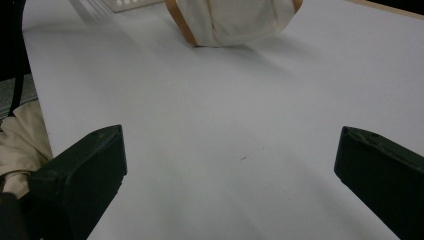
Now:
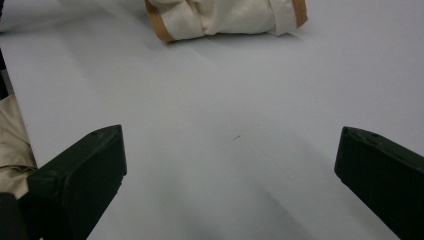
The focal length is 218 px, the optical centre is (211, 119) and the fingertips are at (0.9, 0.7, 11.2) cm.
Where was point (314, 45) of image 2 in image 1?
[316, 71]
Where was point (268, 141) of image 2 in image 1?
[271, 164]
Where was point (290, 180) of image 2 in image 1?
[290, 201]
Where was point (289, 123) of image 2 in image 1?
[292, 148]
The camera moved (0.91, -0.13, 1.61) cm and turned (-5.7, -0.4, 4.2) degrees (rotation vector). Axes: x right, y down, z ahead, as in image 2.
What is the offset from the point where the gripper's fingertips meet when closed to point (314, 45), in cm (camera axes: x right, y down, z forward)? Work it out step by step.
Same point in image 1: (316, 71)
Lens distortion: small
With the camera's turn undone = (316, 71) rotated by (5.7, 0.4, -4.2) degrees = (316, 40)
Shift in y = 40 - 45 = -5 px, too small to triangulate
Estimated depth ≈ 21.4 cm
Right of the camera = (x - centre x) * depth / focal length = (314 - 211) * 21.4 / 218 = 10.1 cm
Down from the camera = (y - centre y) * depth / focal length = (45 - 119) * 21.4 / 218 = -7.3 cm
Offset = (right, down, depth) - fingertips = (10.1, -7.3, 21.4) - (0.9, 0.7, 11.2) = (9.2, -8.0, 10.2) cm
Would closing now pinch that exact spot? no
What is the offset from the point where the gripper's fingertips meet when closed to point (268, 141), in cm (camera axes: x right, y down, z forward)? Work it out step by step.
Same point in image 1: (271, 164)
Lens distortion: small
With the camera's turn undone = (271, 164) rotated by (5.7, 0.4, -4.2) degrees = (274, 137)
Shift in x = 274 - 268 = 6 px, too small to triangulate
Estimated depth ≈ 15.2 cm
Right of the camera = (x - centre x) * depth / focal length = (268 - 211) * 15.2 / 218 = 4.0 cm
Down from the camera = (y - centre y) * depth / focal length = (141 - 119) * 15.2 / 218 = 1.5 cm
Offset = (right, down, depth) - fingertips = (4.0, 1.5, 15.2) - (0.9, 0.7, 11.2) = (3.1, 0.8, 4.0) cm
Would closing now pinch that exact spot? no
